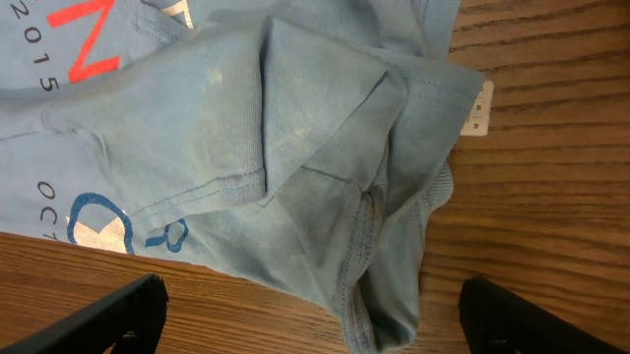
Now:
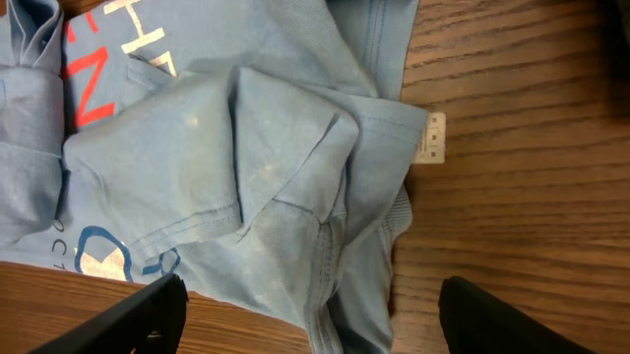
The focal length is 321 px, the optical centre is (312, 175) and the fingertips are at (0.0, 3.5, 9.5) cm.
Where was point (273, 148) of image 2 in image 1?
[306, 110]
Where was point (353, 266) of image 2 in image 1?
[387, 242]
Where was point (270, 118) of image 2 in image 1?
[304, 77]
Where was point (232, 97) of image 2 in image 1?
[263, 52]
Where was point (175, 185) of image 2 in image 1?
[190, 149]
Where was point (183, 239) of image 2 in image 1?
[194, 209]
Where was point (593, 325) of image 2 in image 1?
[626, 309]
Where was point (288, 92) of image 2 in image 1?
[328, 49]
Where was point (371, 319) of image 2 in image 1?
[400, 297]
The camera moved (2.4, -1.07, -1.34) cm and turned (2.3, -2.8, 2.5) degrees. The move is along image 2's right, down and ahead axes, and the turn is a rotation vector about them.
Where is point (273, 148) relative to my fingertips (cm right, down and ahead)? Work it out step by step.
Match in image 1: (306, 110)
Lens distortion: small
With the camera's turn undone = (306, 110) rotated by (-2.3, 2.8, -2.5) degrees = (319, 123)
Parallax in x = 319 - 273 = 46 px
Pixels from centre = 319 - 312 = 7 px
Depth = (focal length × move right - pixels from centre × move ahead) / parallax = (321 × 2.4 - 7 × (-1.34)) / 46 = (770.4 - (-9.38)) / 46 = 779.78 / 46 = 17.0 cm
Right of the camera = (x - centre x) × depth / focal length = (273 - 312) × 17.0 / 321 = -2.1 cm
Down from the camera = (y - centre y) × depth / focal length = (148 - 175) × 17.0 / 321 = -1.4 cm
Offset = (right, down, depth) - fingertips = (-2.1, -1.4, 17.0) - (0.0, 3.5, 9.5) = (-2.1, -4.9, 7.5) cm
Would the fingertips close on that exact spot? no
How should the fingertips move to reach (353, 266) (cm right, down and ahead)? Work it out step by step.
Match in image 1: (387, 242)
Lens distortion: small
With the camera's turn undone = (387, 242) rotated by (-2.3, 2.8, -2.5) degrees = (408, 253)
Parallax in x = 408 - 353 = 55 px
Pixels from centre = 408 - 312 = 96 px
Depth = (focal length × move right - pixels from centre × move ahead) / parallax = (321 × 2.4 - 96 × (-1.34)) / 55 = (770.4 - (-128.64)) / 55 = 899.04 / 55 = 16.3 cm
Right of the camera = (x - centre x) × depth / focal length = (353 - 312) × 16.3 / 321 = 2.1 cm
Down from the camera = (y - centre y) × depth / focal length = (266 - 175) × 16.3 / 321 = 4.6 cm
Offset = (right, down, depth) - fingertips = (2.1, 4.6, 16.3) - (0.0, 3.5, 9.5) = (2.1, 1.1, 6.8) cm
Would the fingertips close on that exact spot? no
